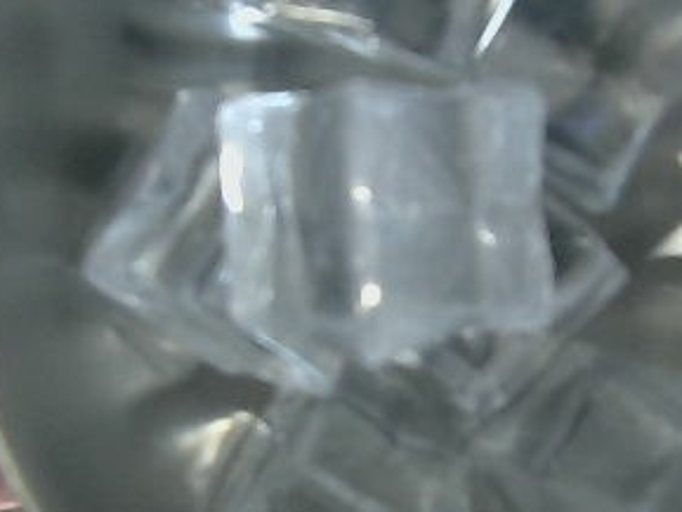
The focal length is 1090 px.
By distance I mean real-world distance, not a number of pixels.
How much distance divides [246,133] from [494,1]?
0.098 feet

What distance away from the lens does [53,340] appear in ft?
0.33

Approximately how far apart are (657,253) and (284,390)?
0.134 ft

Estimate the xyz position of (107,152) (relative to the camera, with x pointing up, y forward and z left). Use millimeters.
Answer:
(10, 107, 22)

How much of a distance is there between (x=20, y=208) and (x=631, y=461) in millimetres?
61

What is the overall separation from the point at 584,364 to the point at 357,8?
0.04 meters

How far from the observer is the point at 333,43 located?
0.366 feet

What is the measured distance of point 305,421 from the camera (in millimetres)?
102

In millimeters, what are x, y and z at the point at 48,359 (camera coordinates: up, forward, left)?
(-9, 99, 26)

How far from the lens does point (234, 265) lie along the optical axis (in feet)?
0.33

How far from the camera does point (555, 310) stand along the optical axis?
0.343 feet

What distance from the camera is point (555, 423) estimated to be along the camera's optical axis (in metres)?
0.10

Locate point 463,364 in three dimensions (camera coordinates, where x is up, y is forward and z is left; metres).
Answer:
(-0.010, 0.101, -0.011)

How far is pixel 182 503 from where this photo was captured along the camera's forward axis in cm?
9.9

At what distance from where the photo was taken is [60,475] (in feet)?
0.31

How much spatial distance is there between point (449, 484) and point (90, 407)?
0.111ft

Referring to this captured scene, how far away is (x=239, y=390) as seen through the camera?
10.4 centimetres
